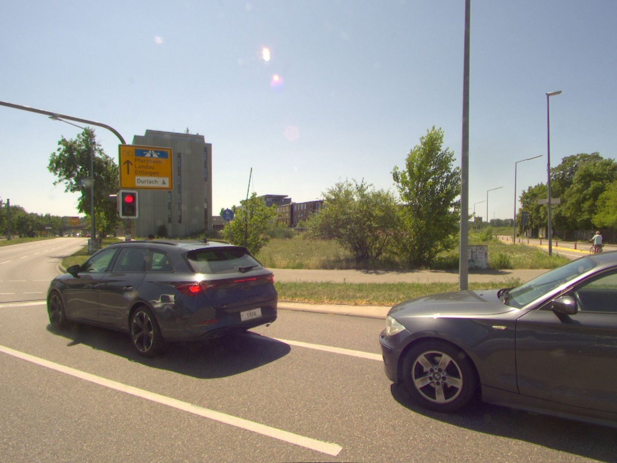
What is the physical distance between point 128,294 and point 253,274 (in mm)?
1680

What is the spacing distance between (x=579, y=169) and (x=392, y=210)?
5709cm

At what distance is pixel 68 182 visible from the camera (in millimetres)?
32359

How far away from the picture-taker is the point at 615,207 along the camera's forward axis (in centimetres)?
4830

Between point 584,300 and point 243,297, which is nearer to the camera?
point 584,300

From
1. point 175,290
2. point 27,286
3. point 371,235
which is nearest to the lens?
point 175,290

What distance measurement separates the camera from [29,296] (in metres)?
10.4

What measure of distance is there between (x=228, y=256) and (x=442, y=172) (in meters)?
14.4

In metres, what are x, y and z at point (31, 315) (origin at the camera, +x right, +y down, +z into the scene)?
(-5.43, 1.59, 7.58)

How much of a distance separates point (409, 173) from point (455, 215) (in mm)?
2806

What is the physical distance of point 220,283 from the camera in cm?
466

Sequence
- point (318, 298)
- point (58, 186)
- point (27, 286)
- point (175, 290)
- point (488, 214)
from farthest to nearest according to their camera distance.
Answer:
1. point (488, 214)
2. point (58, 186)
3. point (27, 286)
4. point (318, 298)
5. point (175, 290)

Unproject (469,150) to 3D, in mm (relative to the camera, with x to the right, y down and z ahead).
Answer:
(3798, -1821, 8818)

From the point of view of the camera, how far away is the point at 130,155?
1359 cm

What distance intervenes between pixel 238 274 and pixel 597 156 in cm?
8154

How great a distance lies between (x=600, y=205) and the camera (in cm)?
5272

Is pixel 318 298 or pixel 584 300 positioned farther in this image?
pixel 318 298

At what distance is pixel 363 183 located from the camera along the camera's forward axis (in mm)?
17886

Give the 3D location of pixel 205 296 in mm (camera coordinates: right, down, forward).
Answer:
(-1217, 746, 4513)

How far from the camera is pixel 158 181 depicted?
13.9 metres

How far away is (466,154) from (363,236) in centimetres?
821

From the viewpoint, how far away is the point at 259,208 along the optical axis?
70.9 ft

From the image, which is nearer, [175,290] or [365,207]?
[175,290]
